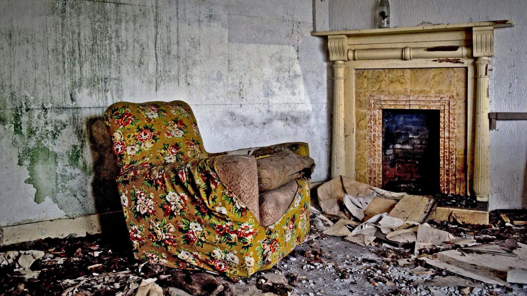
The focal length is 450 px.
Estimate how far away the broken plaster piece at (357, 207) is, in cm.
352.7
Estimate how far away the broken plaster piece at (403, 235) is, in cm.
291.6
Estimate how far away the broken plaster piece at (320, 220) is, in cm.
329.7
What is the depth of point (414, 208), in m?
3.361
